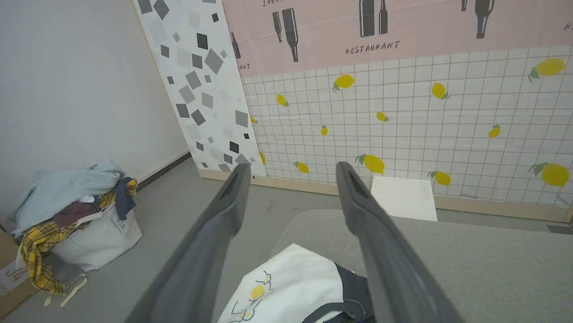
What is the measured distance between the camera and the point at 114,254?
1.002 metres

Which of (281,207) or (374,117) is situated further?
(281,207)

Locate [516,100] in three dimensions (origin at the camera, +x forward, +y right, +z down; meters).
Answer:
(0.649, 0.721, -0.164)

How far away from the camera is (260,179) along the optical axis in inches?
50.74

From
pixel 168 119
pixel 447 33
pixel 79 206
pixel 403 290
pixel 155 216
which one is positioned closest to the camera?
pixel 403 290

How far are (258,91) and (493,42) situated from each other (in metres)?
0.834

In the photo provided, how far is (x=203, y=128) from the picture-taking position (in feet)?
4.179

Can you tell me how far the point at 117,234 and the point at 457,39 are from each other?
1.520 m

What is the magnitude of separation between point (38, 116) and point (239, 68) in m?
1.071

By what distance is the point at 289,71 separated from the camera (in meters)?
0.908

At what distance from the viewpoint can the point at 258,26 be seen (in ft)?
2.849

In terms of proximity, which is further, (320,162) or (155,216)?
(155,216)

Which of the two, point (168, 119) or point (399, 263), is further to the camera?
point (168, 119)

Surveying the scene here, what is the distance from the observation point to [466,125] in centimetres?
74.0

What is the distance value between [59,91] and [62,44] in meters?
0.249

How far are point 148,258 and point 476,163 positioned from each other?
1404 mm

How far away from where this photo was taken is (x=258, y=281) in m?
0.348

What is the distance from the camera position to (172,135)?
1.758m

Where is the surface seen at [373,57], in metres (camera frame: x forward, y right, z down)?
(0.764, 0.309, -0.334)

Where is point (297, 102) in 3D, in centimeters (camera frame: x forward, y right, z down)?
(96.1, 5.6, -22.2)

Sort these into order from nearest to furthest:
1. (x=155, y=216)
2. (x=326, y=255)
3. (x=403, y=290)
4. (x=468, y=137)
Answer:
1. (x=403, y=290)
2. (x=326, y=255)
3. (x=468, y=137)
4. (x=155, y=216)

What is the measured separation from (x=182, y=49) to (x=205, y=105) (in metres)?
0.284

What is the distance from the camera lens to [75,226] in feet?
2.788
